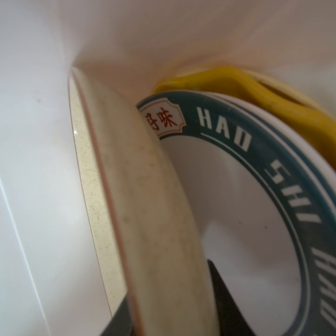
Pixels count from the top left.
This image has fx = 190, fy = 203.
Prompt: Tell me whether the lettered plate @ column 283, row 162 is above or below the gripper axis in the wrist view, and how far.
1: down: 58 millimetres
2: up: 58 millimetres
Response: 2

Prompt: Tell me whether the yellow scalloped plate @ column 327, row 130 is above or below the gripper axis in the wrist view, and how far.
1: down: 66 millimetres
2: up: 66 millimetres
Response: 2

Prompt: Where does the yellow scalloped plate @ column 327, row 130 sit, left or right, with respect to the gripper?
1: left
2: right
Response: 2

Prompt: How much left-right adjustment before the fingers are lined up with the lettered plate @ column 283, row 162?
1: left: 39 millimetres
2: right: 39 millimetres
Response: 2

